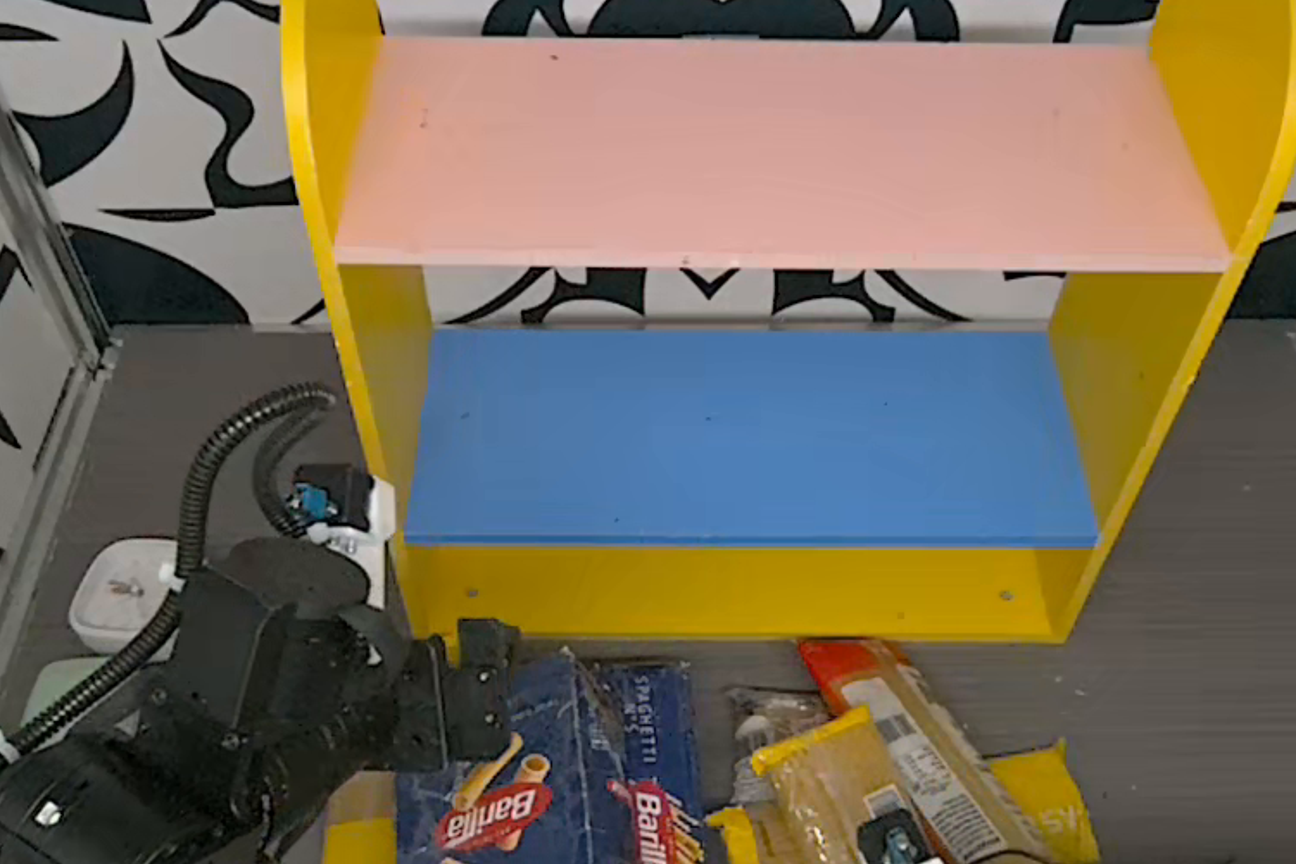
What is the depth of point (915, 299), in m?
1.258
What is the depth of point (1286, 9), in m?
0.646
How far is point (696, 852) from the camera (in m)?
0.850
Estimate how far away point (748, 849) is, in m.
0.852
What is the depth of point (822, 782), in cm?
85.7
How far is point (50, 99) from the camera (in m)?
1.077
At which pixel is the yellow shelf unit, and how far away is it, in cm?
(779, 340), 126.7 cm
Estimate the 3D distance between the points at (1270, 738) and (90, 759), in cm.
81.2
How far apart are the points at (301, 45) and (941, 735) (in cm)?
60.1
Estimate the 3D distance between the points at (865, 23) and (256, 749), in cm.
77.9
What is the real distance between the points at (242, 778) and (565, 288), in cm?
78.8
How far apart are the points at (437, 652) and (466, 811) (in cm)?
26.9
